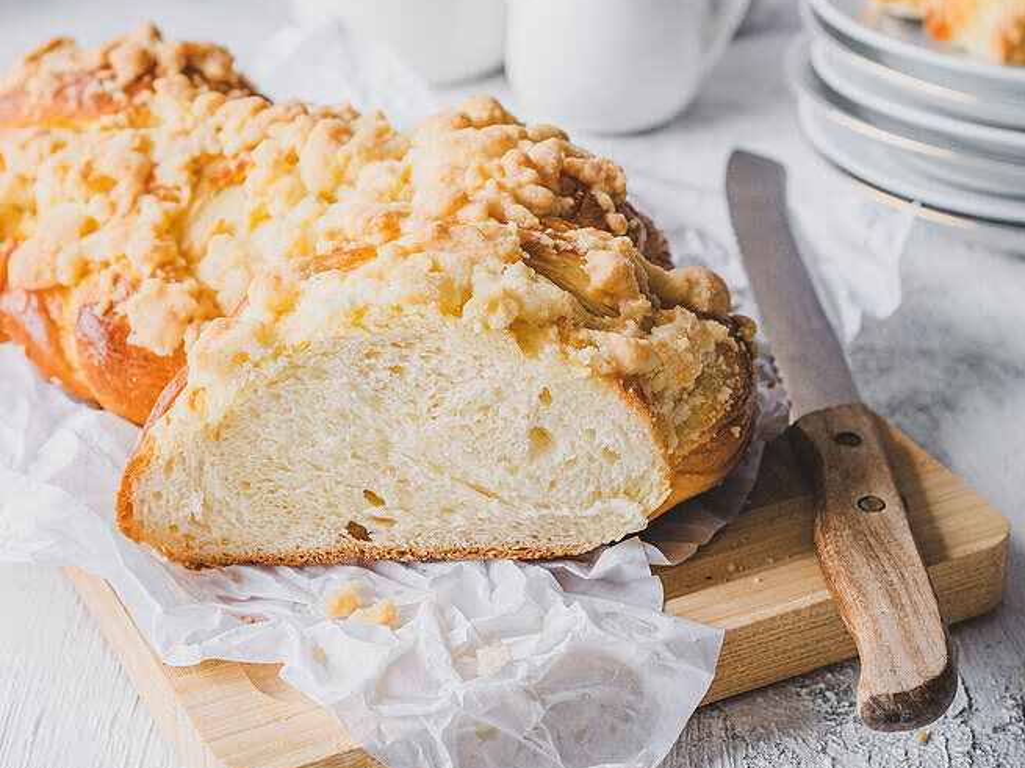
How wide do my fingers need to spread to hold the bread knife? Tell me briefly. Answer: The width of the bread knife is 2.3 cm.
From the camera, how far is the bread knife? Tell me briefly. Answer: The estimated depth of the bread knife from the camera is 56.3 cm.
